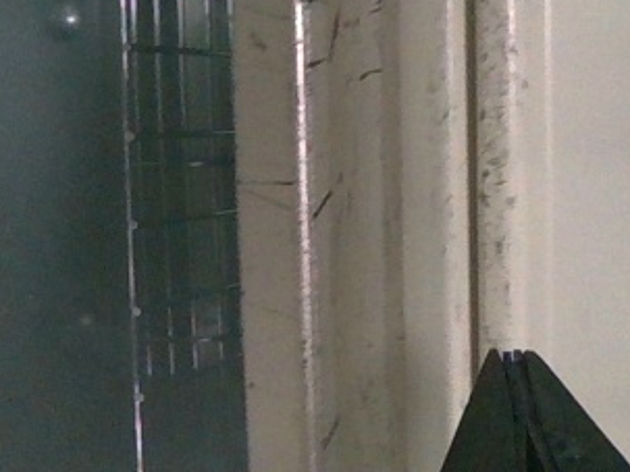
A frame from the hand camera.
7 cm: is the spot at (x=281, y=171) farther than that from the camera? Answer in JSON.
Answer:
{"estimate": true}
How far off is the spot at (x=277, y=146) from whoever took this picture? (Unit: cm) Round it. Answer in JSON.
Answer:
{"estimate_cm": 10}
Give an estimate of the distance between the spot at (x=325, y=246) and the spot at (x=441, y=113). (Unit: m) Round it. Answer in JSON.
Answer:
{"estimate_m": 0.03}
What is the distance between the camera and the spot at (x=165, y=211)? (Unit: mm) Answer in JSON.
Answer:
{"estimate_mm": 307}
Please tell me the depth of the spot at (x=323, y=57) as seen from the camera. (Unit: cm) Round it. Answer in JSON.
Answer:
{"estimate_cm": 10}
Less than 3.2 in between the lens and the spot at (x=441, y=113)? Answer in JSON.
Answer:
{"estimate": false}
